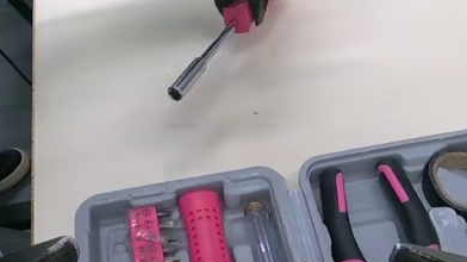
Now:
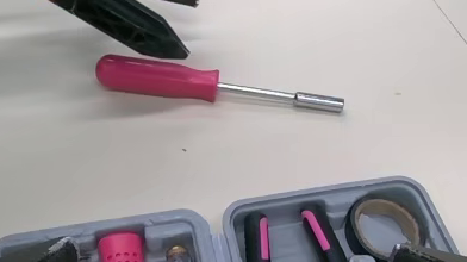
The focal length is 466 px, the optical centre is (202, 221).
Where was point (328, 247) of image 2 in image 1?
[406, 199]
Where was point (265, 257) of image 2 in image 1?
[342, 211]
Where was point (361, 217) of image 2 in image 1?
[439, 170]
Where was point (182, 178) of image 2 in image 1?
[255, 139]
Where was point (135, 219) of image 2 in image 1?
[213, 177]
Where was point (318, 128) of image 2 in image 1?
[390, 85]
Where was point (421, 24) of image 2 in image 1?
out of view
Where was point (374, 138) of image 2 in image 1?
[450, 93]
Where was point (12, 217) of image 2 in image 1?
[95, 180]
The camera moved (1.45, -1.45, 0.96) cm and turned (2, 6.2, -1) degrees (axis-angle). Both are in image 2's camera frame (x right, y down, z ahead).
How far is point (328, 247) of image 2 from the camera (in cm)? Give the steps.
Same point in image 1: (406, 199)
Lens distortion: small
With the camera's turn undone = (406, 199) rotated by (-2, -6.2, 1) degrees = (348, 219)
Shift in y = 219 − 247 = -28 px
Pixels from centre = 219 − 221 = -2 px
Depth = (focal length × move down − pixels from centre × move ahead) ÷ shift = (466 × (-1.45) − (-2) × 0.96) ÷ (-28) = (-675.7 − (-1.92)) ÷ (-28) = -673.78 ÷ (-28) = 24.1 cm
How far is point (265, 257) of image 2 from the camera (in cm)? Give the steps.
Same point in image 1: (342, 211)
Lens distortion: small
With the camera's turn undone = (342, 211) rotated by (-2, -6.2, 1) degrees = (289, 229)
Shift in y = 229 − 257 = -28 px
Pixels from centre = 229 − 221 = 8 px
Depth = (focal length × move down − pixels from centre × move ahead) ÷ shift = (466 × (-1.45) − 8 × 0.96) ÷ (-28) = (-675.7 − 7.68) ÷ (-28) = -683.38 ÷ (-28) = 24.4 cm
